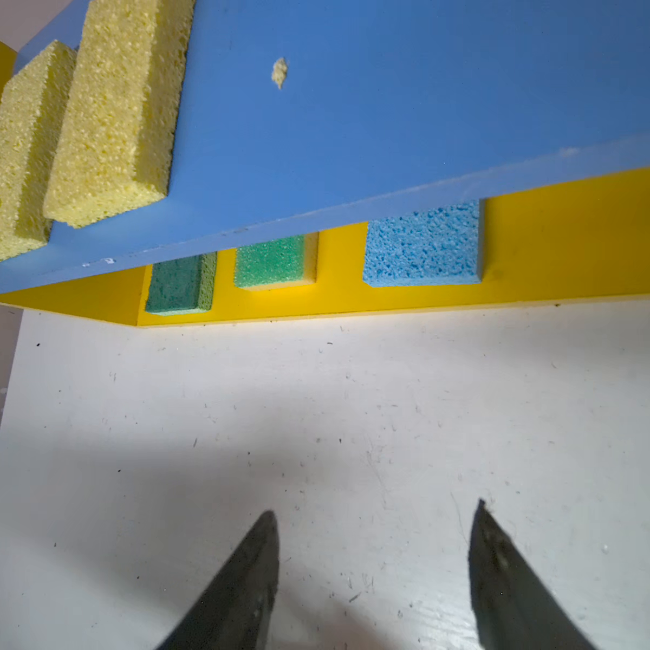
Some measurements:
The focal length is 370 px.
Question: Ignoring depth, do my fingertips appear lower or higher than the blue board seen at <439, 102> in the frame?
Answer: Lower

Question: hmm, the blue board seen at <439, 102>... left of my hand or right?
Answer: Right

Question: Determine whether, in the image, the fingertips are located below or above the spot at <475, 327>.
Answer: Below

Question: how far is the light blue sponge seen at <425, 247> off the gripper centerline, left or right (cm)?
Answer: 3.1 cm to the right

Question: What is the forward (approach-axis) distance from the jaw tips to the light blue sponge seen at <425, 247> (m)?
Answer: 0.160 m

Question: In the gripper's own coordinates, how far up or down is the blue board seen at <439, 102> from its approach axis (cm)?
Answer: 9.3 cm up

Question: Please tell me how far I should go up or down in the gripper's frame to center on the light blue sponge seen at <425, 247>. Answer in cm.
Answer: 2.5 cm up

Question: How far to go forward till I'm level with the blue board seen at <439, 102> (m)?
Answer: 0.053 m

